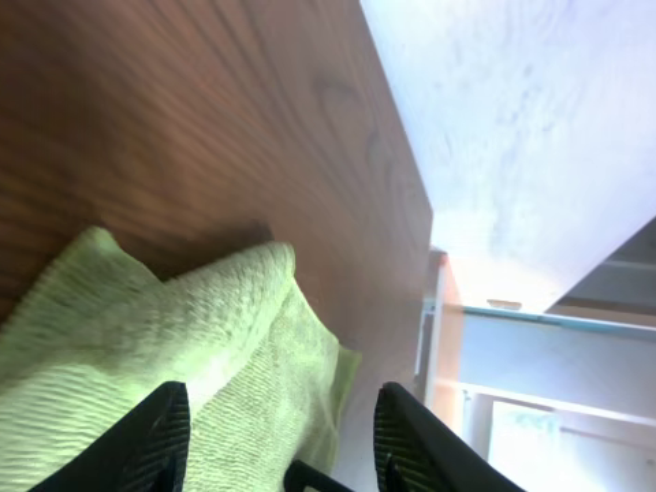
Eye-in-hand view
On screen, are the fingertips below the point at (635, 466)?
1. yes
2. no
2. no
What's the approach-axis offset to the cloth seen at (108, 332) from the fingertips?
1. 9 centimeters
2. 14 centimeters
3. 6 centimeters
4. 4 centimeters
4. 4 centimeters
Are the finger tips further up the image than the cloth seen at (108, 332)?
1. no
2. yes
1. no
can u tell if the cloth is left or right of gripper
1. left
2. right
1. left
